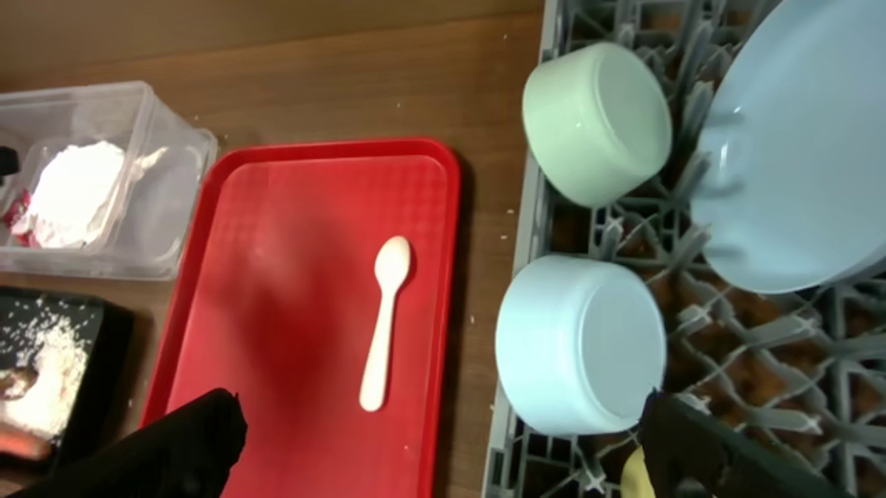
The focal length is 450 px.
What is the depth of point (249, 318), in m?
0.450
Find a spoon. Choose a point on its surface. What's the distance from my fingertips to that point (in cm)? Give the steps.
Where the fingertips would meet: pixel (437, 412), depth ≈ 9.5 cm
Spoon: pixel (384, 325), depth ≈ 40.3 cm
Forward = object depth - fingertip depth = 40.3 - 9.5 = 30.8 cm
Right of the fingertips ≈ -4.9 cm
Down from the fingertips ≈ 3.5 cm
Total distance = √(forward² + right² + down²) = √(30.8² + (-4.9)² + 3.5²) = 31.4 cm
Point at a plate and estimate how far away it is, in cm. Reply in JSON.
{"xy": [803, 154], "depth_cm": 27.4}
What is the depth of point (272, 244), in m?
0.469
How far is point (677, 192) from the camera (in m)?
0.343
